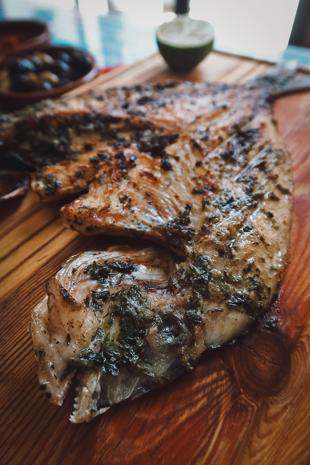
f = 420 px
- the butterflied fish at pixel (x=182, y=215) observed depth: 28.5 cm
